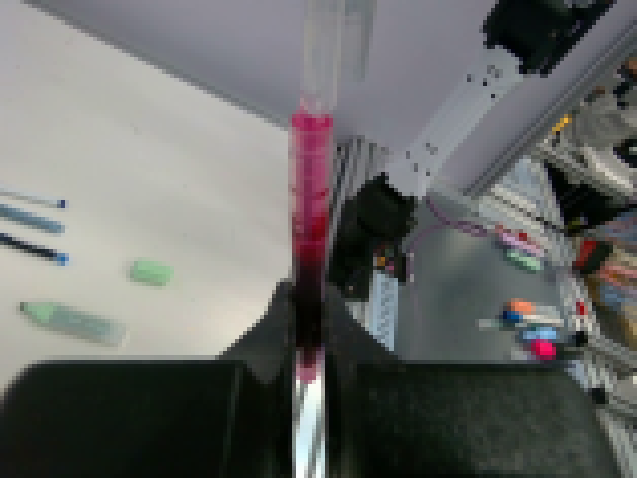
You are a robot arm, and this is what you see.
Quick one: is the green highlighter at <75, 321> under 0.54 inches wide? No
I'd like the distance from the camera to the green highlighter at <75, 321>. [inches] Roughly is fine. 16
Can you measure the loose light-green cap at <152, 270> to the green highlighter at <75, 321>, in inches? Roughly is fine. 4
